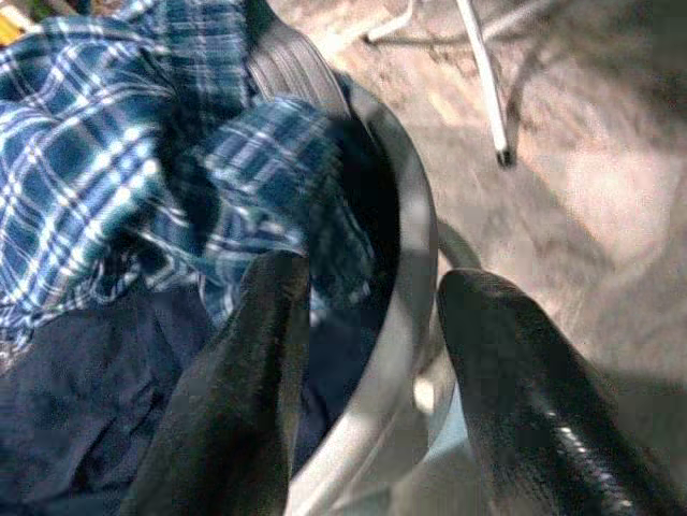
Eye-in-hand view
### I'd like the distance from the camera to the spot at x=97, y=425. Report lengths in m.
0.210 m

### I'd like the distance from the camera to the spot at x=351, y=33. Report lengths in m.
1.241 m

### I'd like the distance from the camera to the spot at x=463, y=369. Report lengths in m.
0.080 m

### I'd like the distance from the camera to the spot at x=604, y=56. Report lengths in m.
0.903 m

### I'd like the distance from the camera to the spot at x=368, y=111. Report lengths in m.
0.230 m

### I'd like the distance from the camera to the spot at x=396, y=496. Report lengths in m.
0.686 m

